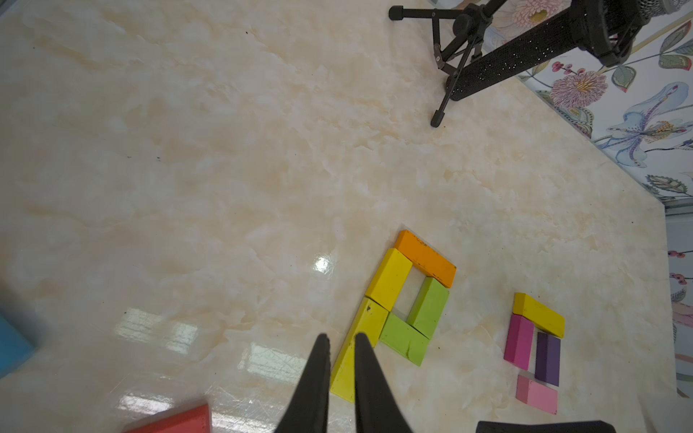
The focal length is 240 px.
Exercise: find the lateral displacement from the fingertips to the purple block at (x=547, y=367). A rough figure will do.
Right 28 cm
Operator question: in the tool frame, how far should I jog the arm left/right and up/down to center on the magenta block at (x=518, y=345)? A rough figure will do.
Right 24 cm, down 21 cm
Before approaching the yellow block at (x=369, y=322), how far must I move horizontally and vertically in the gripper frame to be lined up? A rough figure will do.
Right 3 cm, down 12 cm
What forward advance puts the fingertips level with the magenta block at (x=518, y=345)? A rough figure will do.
15 cm
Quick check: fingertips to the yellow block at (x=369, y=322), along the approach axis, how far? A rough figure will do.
12 cm
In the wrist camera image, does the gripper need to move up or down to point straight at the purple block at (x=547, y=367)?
Down
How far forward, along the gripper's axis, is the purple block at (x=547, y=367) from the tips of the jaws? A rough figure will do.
15 cm
